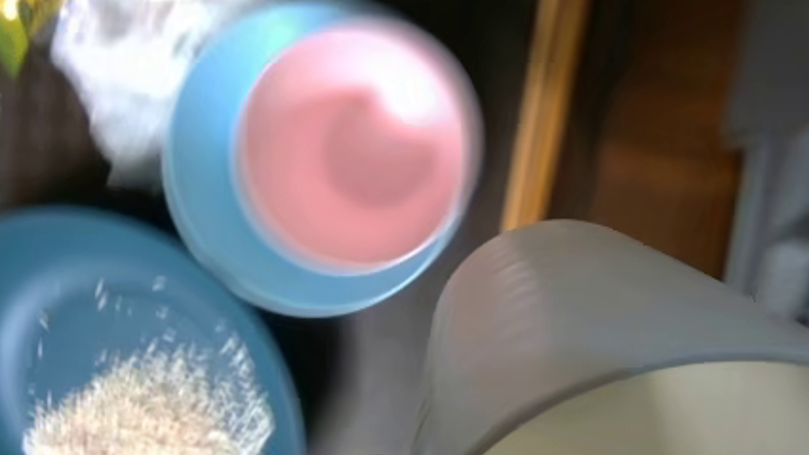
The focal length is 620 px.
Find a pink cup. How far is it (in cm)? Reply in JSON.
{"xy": [358, 128], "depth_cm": 27.4}
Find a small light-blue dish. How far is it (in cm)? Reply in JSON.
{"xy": [59, 286], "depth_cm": 30.4}
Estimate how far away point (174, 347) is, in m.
0.307
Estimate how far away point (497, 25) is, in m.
0.266
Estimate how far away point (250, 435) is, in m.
0.310
